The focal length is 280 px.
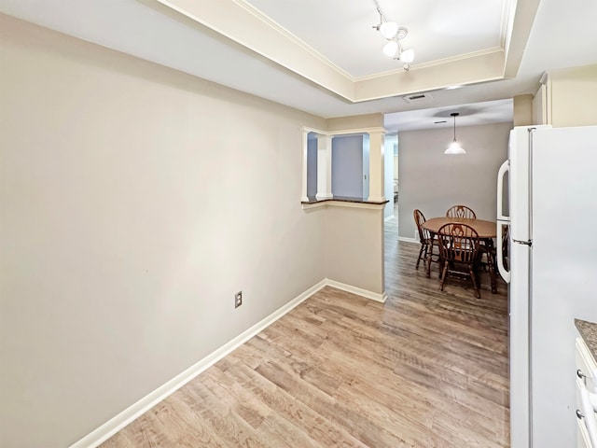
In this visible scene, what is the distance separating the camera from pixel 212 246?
226 cm

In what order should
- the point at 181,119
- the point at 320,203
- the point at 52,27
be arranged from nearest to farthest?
1. the point at 52,27
2. the point at 181,119
3. the point at 320,203

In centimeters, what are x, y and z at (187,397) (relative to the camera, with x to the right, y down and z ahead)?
(-79, 122, 194)

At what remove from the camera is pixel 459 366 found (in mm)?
2225

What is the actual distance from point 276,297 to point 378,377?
1.30 metres

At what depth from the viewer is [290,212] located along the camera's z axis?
3.14 m

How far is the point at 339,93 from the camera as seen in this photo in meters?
2.44

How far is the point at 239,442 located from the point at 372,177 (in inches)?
112

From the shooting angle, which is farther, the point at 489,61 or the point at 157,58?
the point at 489,61

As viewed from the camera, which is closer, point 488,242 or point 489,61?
point 489,61

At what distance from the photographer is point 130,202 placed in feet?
5.62

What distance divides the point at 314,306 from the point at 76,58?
9.61 ft

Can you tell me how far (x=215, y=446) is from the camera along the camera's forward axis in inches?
62.4

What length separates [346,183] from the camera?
6211mm

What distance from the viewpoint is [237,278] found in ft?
8.27

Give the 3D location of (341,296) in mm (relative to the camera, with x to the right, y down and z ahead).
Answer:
(557, 928, 3531)

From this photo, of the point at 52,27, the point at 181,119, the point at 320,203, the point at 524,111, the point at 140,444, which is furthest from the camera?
the point at 320,203

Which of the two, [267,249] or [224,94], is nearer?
[224,94]

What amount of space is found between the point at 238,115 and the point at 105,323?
1816mm

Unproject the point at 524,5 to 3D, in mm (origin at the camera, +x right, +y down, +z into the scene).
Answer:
(936, -905, 1139)

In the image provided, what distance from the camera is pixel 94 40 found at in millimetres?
1464

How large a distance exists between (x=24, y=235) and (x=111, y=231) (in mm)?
372

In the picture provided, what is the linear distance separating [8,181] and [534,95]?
12.4 ft
